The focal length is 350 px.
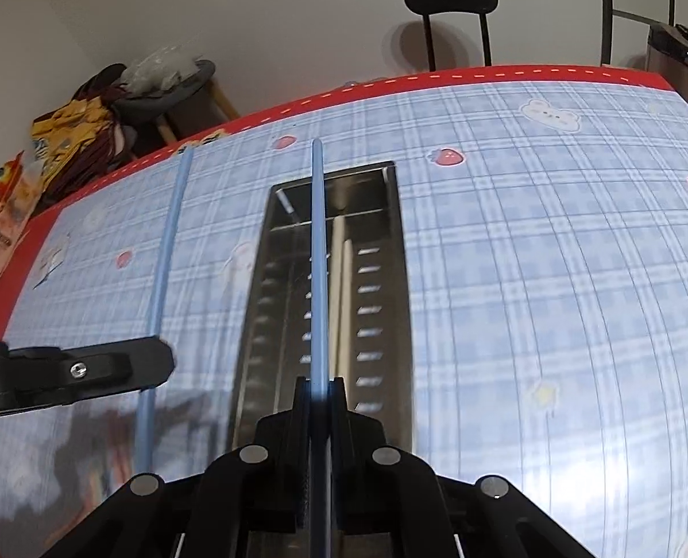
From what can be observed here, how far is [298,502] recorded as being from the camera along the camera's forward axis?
0.217 ft

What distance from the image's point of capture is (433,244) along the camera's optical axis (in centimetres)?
24.3

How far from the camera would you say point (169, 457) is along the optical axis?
0.668 feet

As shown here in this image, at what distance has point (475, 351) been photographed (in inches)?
7.63

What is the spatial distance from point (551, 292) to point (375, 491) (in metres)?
0.183

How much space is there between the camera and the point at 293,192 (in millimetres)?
261

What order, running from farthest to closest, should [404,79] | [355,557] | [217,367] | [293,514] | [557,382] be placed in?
[404,79], [217,367], [557,382], [355,557], [293,514]

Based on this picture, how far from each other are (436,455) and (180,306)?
23.1 centimetres

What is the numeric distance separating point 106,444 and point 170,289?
0.152 metres

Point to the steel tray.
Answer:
(391,235)

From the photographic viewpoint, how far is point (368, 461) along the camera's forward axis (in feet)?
0.254

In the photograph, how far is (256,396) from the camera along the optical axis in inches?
8.40

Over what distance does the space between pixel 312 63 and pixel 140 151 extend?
0.613 meters

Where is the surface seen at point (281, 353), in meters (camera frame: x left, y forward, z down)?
(0.041, 0.227, 0.049)

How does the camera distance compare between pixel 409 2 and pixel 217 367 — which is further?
pixel 409 2

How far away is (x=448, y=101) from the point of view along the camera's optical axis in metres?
0.335

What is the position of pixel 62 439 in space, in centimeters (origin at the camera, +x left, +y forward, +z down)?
(27.1, 23.5, 15.4)

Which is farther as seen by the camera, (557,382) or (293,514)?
(557,382)
